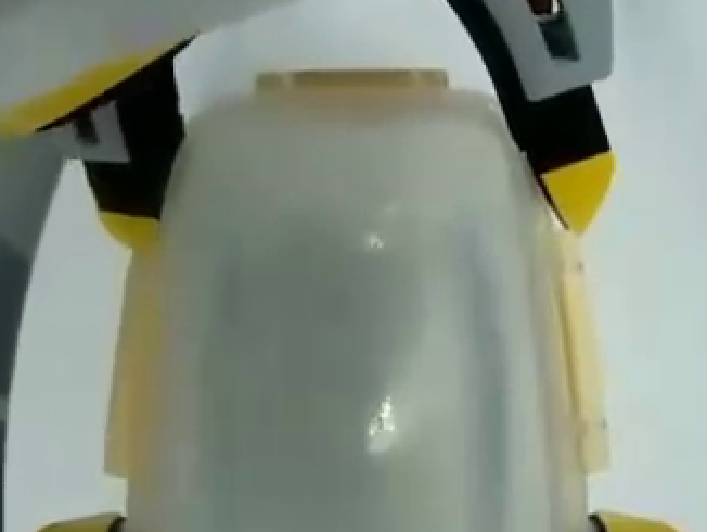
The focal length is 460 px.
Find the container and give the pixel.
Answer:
(358, 400)

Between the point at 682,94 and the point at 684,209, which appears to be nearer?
the point at 684,209

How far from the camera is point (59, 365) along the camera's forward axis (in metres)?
0.17

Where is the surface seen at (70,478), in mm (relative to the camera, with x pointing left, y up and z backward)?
(118, -86, -149)

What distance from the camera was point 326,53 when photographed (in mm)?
246

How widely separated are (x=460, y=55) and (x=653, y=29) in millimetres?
196

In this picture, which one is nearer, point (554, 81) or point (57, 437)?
point (554, 81)

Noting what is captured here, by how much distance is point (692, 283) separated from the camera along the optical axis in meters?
0.18

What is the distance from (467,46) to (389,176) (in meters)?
0.17

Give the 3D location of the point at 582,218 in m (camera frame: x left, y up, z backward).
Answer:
(-0.062, 0.014, -0.113)

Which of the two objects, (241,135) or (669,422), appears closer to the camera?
(241,135)

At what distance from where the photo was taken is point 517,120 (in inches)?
3.55

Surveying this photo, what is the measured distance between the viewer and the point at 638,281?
183 millimetres

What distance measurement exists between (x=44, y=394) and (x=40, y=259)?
0.07 m

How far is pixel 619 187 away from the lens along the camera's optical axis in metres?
0.20

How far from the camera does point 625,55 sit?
0.26 meters

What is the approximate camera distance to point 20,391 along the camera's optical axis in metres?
0.16

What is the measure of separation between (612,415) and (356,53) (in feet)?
0.74
